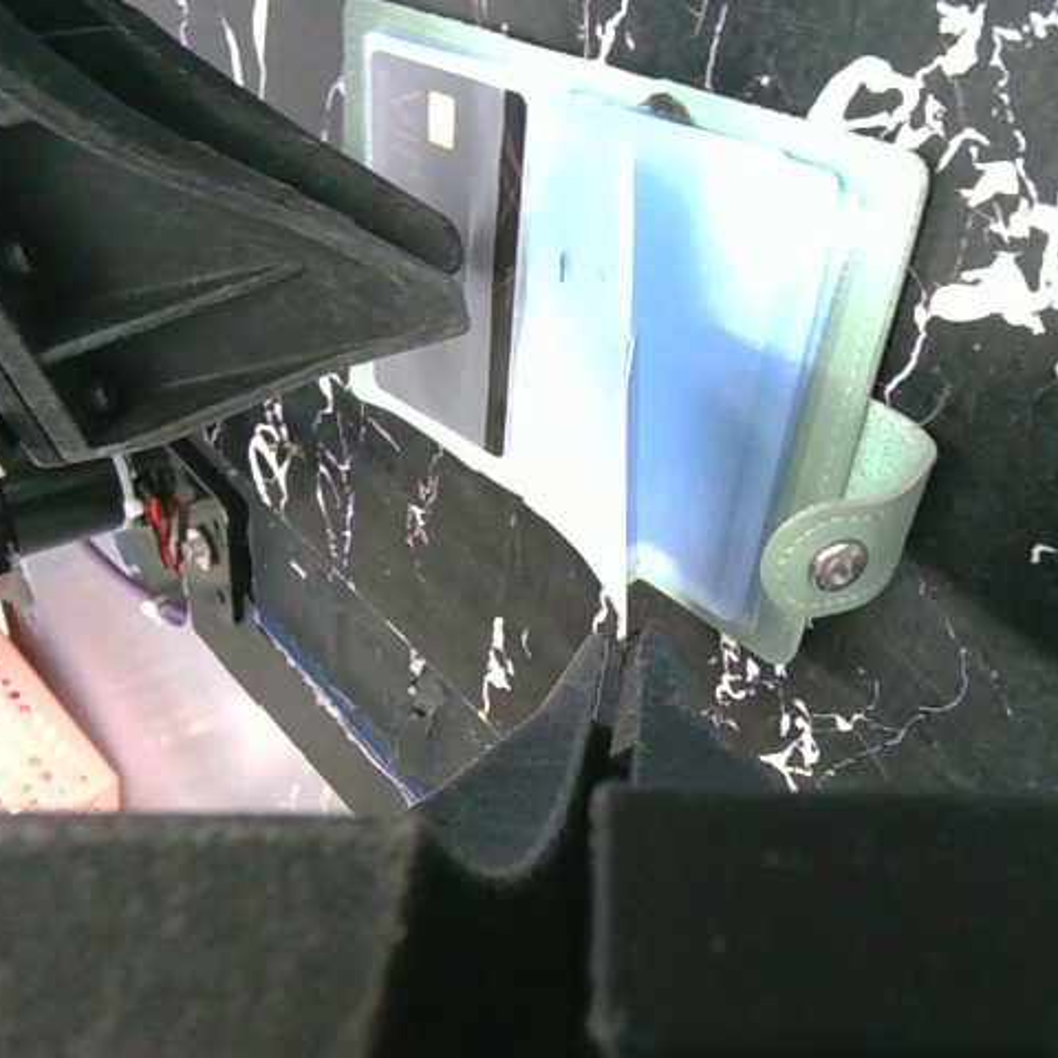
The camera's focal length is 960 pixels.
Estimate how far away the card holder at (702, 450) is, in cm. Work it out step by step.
Physical size ≈ 9.7 cm
Edges: (557, 529), (682, 86)
Size in the image = √((682 - 557)² + (529 - 86)²) = 460 px
Distance from the camera = focal length · physical size / size in the image = 960 · 9.7 / 460 = 20.2 cm
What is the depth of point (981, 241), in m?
0.150
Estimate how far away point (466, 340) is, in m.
0.232
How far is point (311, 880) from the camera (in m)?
0.032
